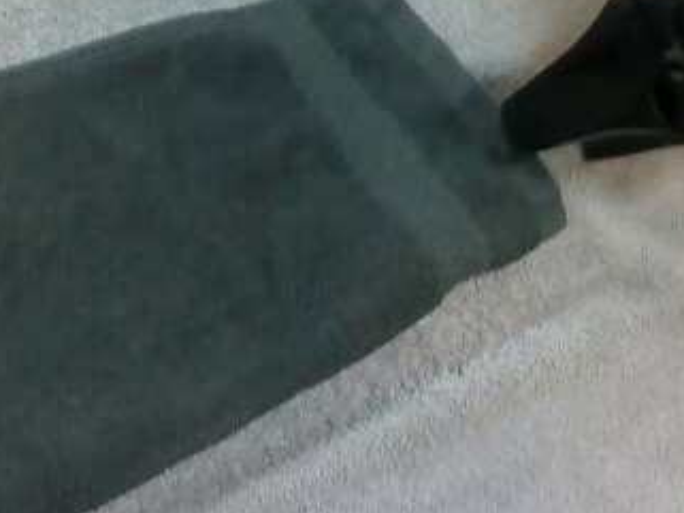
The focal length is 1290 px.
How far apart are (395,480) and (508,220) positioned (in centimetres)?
12.5

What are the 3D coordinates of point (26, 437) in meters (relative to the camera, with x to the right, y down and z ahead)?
(-0.095, 0.055, 0.403)

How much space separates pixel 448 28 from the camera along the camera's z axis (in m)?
0.549

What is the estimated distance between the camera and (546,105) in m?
0.477

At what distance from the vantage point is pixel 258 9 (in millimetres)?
505

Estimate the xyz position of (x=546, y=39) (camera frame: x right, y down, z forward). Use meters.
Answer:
(0.091, -0.097, 0.575)

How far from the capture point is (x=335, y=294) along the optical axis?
0.471 meters

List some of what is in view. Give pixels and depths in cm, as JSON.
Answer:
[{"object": "towel", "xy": [120, 256], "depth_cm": 43.9}]

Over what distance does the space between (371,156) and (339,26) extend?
0.057 metres

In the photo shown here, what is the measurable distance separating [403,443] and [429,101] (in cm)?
14.5

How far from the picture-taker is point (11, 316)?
415 millimetres

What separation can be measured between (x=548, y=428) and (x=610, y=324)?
2.36 inches

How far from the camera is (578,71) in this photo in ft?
1.497

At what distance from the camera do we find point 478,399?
1.590 ft

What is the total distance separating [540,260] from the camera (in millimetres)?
524
